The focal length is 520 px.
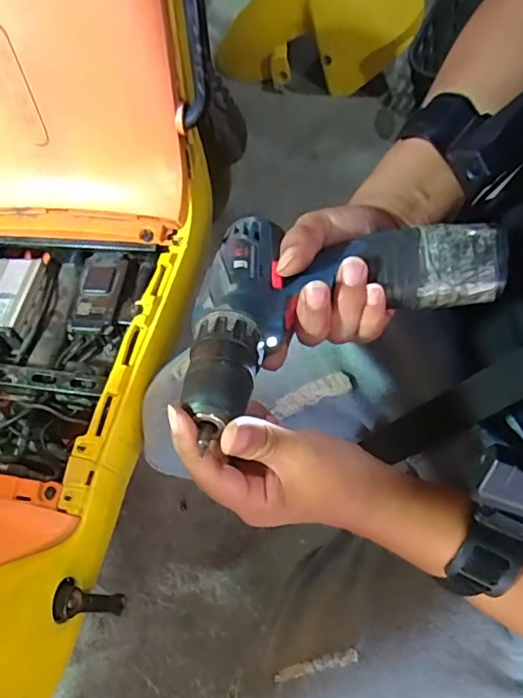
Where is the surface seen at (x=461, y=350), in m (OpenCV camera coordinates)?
(0.160, 0.007, 0.443)

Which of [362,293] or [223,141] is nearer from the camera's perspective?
[362,293]

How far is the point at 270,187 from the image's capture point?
92.0cm

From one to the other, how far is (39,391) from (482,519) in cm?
44.9

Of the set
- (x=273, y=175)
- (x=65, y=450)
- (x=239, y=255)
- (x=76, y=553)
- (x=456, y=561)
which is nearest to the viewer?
(x=456, y=561)

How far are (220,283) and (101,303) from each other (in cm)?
29.3

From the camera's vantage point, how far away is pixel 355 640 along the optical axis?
36.7cm

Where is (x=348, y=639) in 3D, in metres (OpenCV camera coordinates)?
(0.069, 0.227, 0.370)

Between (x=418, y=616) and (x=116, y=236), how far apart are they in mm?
503

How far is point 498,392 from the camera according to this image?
0.385 m

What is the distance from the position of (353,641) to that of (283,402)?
212 millimetres

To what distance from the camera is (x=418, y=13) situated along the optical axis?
1.019m

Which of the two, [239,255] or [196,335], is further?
[239,255]

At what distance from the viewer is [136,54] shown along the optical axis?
1.861 feet

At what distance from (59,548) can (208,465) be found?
0.227m

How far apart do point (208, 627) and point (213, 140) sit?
0.665 m

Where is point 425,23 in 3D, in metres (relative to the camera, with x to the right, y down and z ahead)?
(0.258, -0.498, 1.011)

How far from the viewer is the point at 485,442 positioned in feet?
1.295

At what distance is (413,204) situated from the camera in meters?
0.418

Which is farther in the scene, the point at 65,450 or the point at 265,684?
the point at 65,450

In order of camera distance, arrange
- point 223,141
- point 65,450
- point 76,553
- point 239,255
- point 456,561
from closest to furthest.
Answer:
point 456,561
point 239,255
point 76,553
point 65,450
point 223,141

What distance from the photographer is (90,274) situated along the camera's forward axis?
2.035ft

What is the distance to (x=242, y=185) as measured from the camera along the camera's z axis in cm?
91.5
